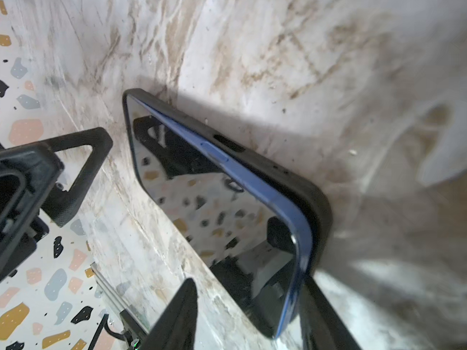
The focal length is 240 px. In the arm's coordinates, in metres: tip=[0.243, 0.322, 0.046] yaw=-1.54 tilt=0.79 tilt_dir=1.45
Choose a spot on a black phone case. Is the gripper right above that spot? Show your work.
Black phone case: pixel (302, 192)
Spot straight below the gripper: (268, 270)
Gap right in the image ≈ 0.009 m
Gap up in the image ≈ 0.037 m
Image right, in the arm's axes = (cos(yaw), sin(yaw)) = (cos(-1.54), sin(-1.54)) = (0.031, -1.000)
Image up, in the arm's axes = (-sin(yaw), cos(yaw)) = (1.000, 0.031)
Move = gap right · image right + gap up · image up = 0.009 · (0.031, -1.000) + 0.037 · (1.000, 0.031) = (0.037, -0.008) m
Target = tip + move = (0.243, 0.322) + (0.037, -0.008) = (0.280, 0.314) m
Length of the move = √(0.037² + (-0.008)²) = 0.038 m
Lined up (within 0.02 m)? 0.038 ≥ 0.02, so no
